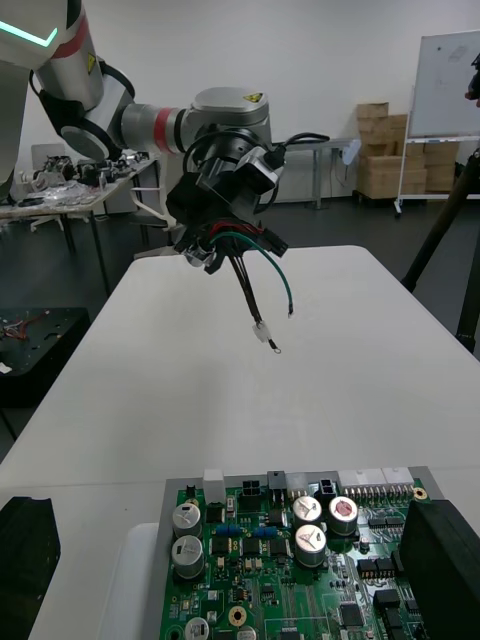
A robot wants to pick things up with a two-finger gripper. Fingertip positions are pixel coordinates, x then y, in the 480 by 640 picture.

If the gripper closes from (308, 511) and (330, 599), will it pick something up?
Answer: No

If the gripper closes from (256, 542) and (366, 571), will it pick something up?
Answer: Yes

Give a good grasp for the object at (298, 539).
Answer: [[276, 545], [345, 558]]

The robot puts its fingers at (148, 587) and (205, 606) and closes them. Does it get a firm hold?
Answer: No

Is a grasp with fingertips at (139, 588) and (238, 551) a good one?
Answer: Yes

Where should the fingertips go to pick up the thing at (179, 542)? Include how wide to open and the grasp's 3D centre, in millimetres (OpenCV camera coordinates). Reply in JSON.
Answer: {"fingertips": [[147, 567], [230, 556]], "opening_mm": 49, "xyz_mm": [-27, 143, 231]}

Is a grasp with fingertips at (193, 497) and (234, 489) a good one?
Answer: Yes

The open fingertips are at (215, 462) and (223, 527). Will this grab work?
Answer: Yes

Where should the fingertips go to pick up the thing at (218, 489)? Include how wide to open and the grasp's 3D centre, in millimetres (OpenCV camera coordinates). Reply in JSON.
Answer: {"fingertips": [[202, 522], [226, 468]], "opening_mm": 45, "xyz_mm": [-13, 119, 269]}

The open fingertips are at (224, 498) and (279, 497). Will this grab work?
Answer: No

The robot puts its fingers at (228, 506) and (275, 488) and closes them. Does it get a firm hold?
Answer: No

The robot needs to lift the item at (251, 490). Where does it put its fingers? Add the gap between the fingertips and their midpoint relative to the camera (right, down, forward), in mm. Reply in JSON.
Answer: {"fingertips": [[245, 465], [258, 536]], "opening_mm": 55, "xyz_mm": [12, 121, 268]}

